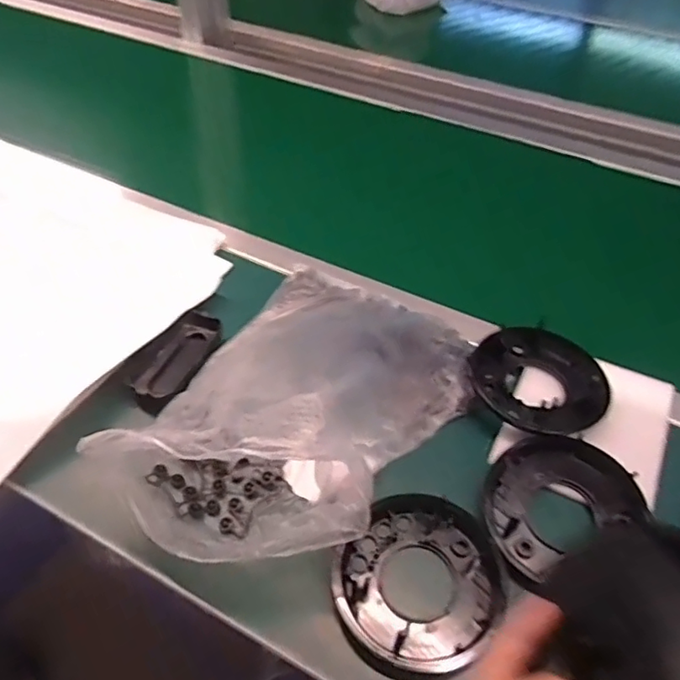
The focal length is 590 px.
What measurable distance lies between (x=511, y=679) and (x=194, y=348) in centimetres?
43.0

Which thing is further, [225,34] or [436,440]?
[225,34]

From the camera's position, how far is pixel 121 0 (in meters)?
1.19

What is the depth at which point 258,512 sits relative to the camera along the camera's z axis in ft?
1.61

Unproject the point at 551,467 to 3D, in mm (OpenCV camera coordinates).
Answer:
(183, 110, 507)

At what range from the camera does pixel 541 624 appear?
0.899 ft

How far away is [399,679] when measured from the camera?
0.41m

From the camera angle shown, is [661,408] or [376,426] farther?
[661,408]

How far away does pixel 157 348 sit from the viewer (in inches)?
23.42

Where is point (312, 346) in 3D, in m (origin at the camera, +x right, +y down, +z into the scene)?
(-0.022, 0.005, 0.464)

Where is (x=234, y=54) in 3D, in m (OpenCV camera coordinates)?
(-0.209, -0.568, 1.169)

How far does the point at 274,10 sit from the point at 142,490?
1451 millimetres

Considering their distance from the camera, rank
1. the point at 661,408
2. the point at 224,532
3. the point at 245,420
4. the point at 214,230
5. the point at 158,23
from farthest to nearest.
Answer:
the point at 158,23, the point at 214,230, the point at 661,408, the point at 224,532, the point at 245,420

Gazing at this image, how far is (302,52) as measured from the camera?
114.7 cm

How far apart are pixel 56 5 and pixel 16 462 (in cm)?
116.0

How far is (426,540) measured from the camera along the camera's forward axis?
0.48 m

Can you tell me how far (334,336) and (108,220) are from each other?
434 mm

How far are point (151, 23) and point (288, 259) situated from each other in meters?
0.78

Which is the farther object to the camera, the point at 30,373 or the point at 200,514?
the point at 30,373

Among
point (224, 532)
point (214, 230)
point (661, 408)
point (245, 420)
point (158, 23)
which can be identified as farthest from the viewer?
point (158, 23)

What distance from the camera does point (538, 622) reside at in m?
0.28

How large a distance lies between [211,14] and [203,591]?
1.10 metres

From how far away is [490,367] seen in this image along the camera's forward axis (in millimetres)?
603
